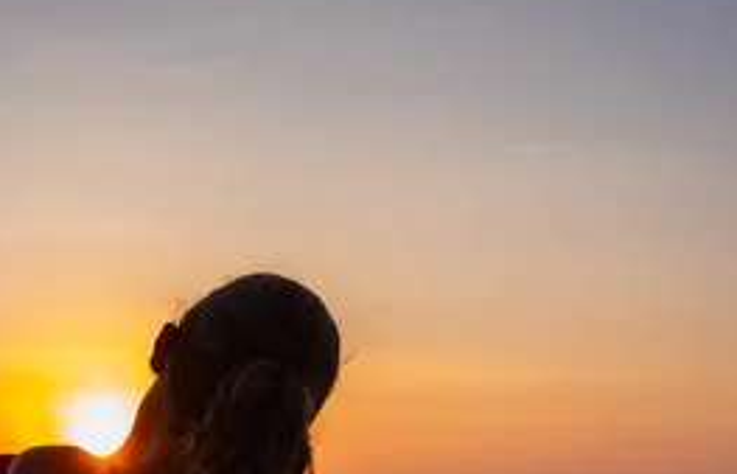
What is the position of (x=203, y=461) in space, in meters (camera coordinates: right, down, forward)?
(-0.33, 0.45, 2.86)

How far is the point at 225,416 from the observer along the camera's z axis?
281 centimetres

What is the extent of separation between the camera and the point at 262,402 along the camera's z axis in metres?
2.78

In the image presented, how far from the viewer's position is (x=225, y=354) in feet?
9.52

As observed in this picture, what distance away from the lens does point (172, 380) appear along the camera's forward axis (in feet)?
9.71

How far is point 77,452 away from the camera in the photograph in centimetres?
295

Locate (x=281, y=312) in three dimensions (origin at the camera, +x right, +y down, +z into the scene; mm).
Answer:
(-176, 153, 2912)

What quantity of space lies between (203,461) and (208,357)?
0.21 metres

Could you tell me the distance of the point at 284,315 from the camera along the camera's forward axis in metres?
2.91

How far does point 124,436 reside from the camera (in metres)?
3.11

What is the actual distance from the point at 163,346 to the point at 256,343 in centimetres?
21

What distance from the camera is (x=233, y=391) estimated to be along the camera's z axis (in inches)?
110

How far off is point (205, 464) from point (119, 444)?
328mm

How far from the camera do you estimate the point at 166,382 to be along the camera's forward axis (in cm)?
299

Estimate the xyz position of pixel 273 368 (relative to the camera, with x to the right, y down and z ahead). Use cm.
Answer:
(-19, 26, 281)
